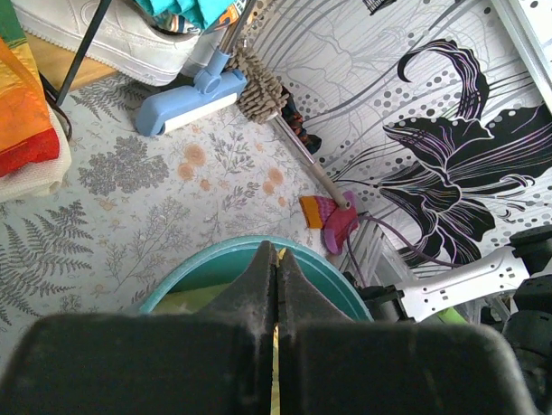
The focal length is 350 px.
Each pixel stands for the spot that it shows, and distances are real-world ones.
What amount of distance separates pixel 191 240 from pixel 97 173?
0.163 meters

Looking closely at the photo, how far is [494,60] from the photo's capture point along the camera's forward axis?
62.4 centimetres

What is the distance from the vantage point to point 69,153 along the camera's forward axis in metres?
0.445

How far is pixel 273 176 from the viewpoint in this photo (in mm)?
725

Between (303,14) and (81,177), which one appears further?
(303,14)

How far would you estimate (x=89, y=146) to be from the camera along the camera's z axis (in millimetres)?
485

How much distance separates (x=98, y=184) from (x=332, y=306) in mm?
469

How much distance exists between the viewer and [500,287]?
527mm

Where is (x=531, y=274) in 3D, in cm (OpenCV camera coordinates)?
(36.7, 9.6, 49.1)

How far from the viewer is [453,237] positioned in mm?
848

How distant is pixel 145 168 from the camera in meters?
0.533

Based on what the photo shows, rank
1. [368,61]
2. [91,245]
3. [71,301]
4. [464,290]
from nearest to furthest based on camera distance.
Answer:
[71,301], [91,245], [464,290], [368,61]

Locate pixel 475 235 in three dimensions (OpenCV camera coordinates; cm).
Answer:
(47.4, 6.6, 82.0)

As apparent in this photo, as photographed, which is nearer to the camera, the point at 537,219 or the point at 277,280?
the point at 277,280

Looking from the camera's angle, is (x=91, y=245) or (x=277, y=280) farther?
(x=91, y=245)

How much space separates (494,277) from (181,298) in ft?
1.567

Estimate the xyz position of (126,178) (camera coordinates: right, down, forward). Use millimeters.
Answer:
(-215, -41, 504)

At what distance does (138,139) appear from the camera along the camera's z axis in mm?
542

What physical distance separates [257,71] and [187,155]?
23.5 cm

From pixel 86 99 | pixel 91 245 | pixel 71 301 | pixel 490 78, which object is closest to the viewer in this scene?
pixel 71 301

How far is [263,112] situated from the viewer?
0.722 meters

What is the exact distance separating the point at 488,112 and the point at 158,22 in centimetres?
61.3

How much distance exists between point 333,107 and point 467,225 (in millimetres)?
420
